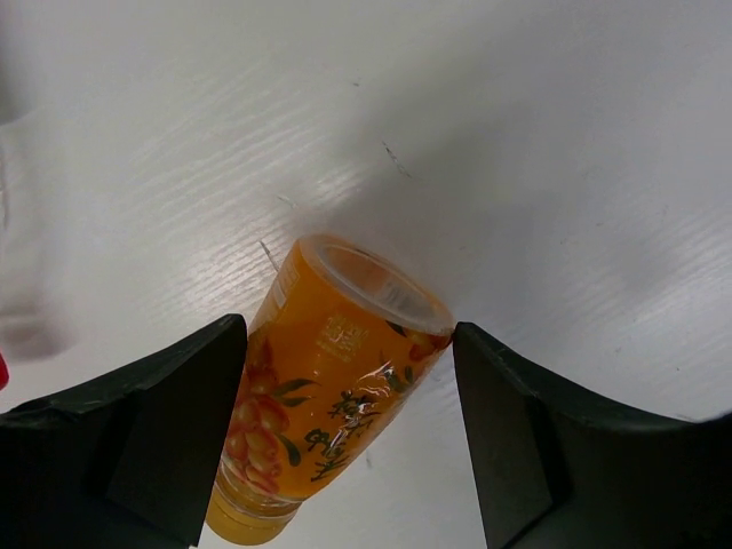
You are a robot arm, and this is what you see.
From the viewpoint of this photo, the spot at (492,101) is 17.1 centimeters away.
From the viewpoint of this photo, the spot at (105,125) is 17.7 centimeters away.
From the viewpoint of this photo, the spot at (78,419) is 6.4 centimeters away.
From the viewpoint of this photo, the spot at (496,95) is 17.0 centimeters away.
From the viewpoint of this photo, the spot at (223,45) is 16.9 centimeters away.
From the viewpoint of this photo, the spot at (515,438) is 8.8 centimeters away.
